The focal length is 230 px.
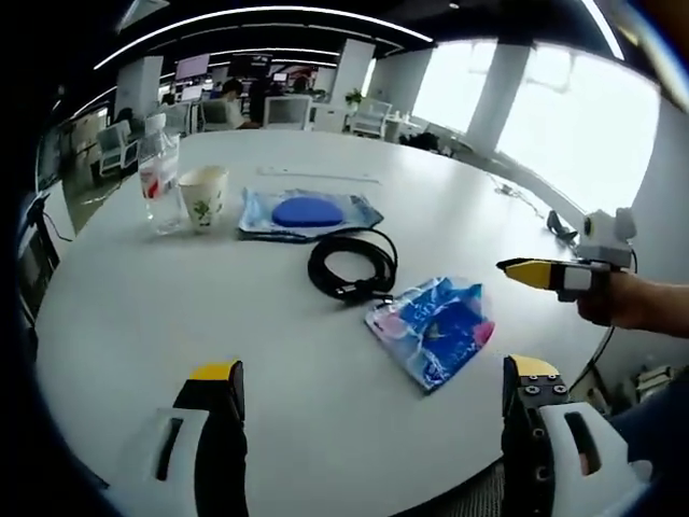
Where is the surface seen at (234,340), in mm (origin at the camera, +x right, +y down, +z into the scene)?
(-121, 69, 176)

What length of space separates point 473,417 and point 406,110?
16.255 ft

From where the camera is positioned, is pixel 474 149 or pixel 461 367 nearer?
pixel 461 367

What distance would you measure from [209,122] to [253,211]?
244.3 cm

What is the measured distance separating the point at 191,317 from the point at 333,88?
557.0cm

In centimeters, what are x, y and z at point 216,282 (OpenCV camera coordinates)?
(-16.7, 1.9, 21.5)

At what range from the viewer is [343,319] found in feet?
0.744

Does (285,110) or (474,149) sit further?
(474,149)

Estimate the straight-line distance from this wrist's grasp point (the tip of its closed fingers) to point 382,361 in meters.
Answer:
0.087

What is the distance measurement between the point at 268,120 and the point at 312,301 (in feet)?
7.269

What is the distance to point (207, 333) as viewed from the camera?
171mm

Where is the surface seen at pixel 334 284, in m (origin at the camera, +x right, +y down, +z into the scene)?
(-0.034, 0.021, 0.244)

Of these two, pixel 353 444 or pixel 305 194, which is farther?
pixel 305 194

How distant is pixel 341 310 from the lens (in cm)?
23.4

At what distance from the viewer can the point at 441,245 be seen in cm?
38.2

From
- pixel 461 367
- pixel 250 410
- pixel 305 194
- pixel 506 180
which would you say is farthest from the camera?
pixel 506 180

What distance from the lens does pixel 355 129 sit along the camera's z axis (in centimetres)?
282.2

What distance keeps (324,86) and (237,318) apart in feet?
18.406

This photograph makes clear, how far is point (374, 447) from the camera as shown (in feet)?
0.451

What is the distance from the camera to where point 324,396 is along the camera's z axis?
163mm

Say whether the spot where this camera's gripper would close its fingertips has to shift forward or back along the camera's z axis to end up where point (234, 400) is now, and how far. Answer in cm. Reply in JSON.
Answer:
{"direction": "back", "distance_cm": 5.5}

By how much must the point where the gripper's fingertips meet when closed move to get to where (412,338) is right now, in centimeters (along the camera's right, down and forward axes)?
(4.3, 1.2, 6.2)

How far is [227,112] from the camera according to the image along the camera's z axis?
152.0cm

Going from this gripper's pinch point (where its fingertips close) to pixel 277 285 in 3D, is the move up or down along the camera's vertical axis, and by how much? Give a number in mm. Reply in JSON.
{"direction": "up", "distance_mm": 28}

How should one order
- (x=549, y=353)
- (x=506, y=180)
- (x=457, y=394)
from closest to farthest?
(x=457, y=394), (x=549, y=353), (x=506, y=180)

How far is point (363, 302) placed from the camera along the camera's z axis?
250 millimetres

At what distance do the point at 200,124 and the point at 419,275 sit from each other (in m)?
2.801
